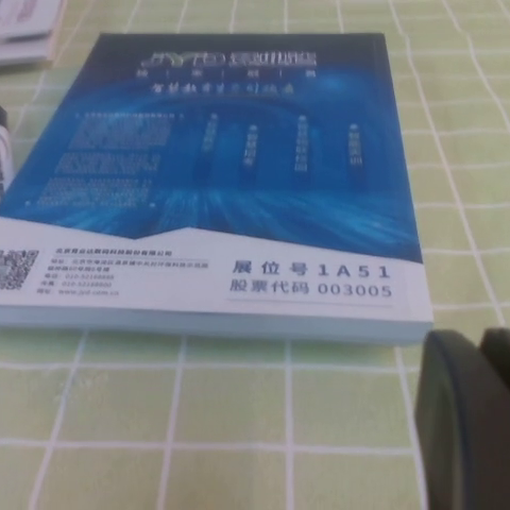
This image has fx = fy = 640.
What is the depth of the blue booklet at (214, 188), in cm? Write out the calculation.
Physical size ≈ 21.0 cm
Opposite edges: (10, 188), (409, 188)
Size in the image = 409 - 10 = 399 px
Depth = focal length * physical size / size in the image = 640 * 21.0 / 399 = 33.7 cm
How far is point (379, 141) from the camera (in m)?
0.36
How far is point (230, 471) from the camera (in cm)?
24.6
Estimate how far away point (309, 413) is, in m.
0.26
